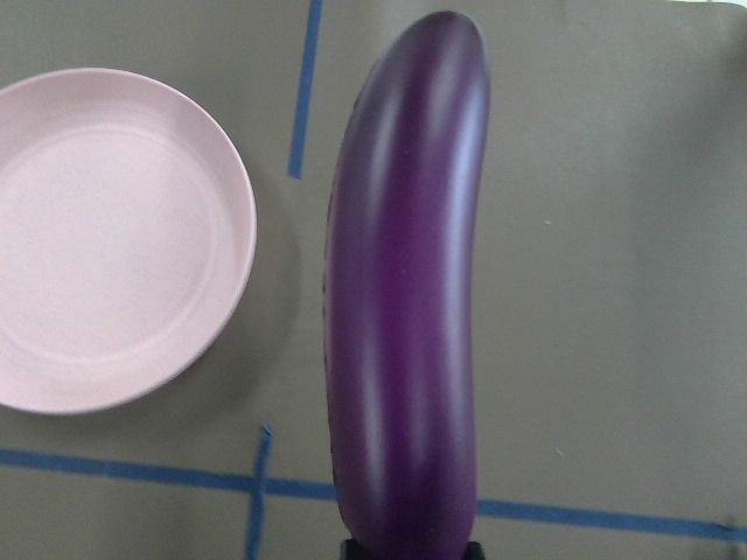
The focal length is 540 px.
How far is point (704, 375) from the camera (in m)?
0.380
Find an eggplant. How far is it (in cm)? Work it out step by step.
Pixel: (403, 203)
Endpoints: (324, 283), (469, 287)
Size in pixels = √((469 - 324)² + (287 - 283)²) = 145 px
Physical size ≈ 3.0 cm
Distance = focal length × physical size / size in pixels = 540 × 3.0 / 145 = 11.2 cm
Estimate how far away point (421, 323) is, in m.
0.106
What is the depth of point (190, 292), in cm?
36.2
